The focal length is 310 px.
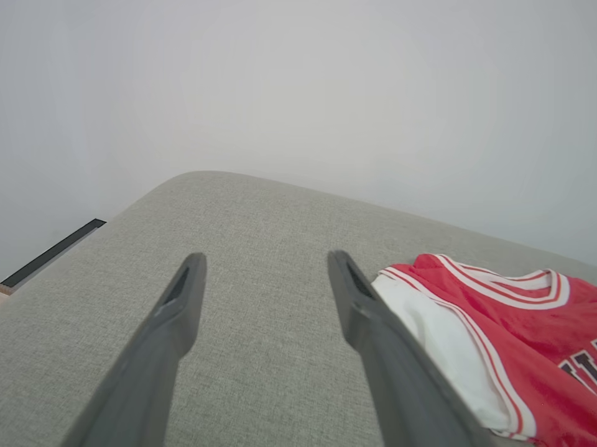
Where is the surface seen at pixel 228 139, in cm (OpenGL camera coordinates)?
(-15.0, 17.9, -64.4)

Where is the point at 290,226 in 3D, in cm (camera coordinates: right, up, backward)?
(-1.1, -0.4, -37.8)

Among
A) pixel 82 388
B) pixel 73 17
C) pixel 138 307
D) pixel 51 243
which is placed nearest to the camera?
pixel 82 388

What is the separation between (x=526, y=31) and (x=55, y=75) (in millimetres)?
885

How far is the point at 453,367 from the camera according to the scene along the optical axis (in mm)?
236

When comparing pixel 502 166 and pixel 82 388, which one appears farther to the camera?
pixel 502 166

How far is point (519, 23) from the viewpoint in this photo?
47.6cm

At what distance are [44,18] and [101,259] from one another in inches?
23.54

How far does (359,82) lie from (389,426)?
573 mm

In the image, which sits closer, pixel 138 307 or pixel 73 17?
pixel 138 307

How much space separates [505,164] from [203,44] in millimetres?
600

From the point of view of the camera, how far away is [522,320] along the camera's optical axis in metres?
0.285

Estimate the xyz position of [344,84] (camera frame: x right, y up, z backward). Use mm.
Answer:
(82, 249, -554)

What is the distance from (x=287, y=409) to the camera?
20.2cm

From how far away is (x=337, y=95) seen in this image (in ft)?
1.855

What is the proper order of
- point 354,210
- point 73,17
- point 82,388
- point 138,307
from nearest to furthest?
point 82,388 → point 138,307 → point 354,210 → point 73,17

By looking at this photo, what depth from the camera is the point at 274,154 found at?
0.644 m

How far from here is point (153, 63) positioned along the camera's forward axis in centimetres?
58.5

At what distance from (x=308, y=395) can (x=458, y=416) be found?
17.7cm

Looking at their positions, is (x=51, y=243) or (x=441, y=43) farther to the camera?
(x=51, y=243)

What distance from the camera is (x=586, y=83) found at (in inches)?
19.94

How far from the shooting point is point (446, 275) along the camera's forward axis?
31.9 cm

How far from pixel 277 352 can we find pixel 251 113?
0.498m
